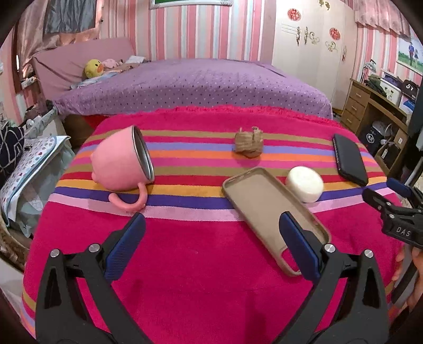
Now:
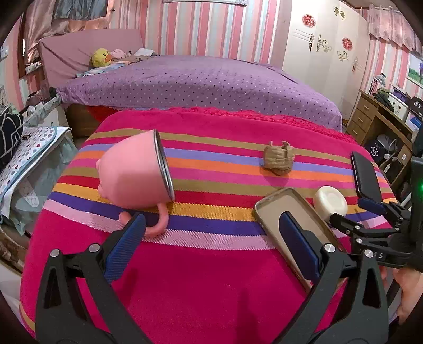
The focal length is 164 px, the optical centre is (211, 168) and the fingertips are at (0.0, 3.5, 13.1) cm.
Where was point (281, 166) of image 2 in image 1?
[249, 148]
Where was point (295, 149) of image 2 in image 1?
[268, 134]
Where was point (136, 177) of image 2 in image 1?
[120, 164]
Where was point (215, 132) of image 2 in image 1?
[192, 126]
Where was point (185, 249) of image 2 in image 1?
[161, 221]
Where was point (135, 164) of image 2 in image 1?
[119, 154]
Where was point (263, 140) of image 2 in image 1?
[236, 129]
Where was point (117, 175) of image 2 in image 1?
[106, 164]
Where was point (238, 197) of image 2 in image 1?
[209, 178]
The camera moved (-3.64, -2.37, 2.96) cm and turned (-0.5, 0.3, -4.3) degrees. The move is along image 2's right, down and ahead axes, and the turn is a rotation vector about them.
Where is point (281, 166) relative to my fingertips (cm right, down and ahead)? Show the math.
Same point in image 1: (249, 148)
Lens distortion: too large to triangulate
Estimated depth: about 20.7 cm
Right of the camera: about 9.5 cm
Down from the camera: about -0.3 cm
From the fingertips = (right, down, depth) - fingertips = (9.5, -0.3, 20.7) - (0.0, 3.5, 13.1) = (9.5, -3.8, 7.6) cm
Between the fingers? no
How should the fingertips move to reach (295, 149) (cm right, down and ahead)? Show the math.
Same point in image 1: (268, 134)
Lens distortion: too large to triangulate
Estimated depth: about 26.6 cm
Right of the camera: about 15.1 cm
Down from the camera: about -3.4 cm
From the fingertips = (right, down, depth) - fingertips = (15.1, -3.4, 26.6) - (0.0, 3.5, 13.1) = (15.1, -6.9, 13.5) cm
Between the fingers? no
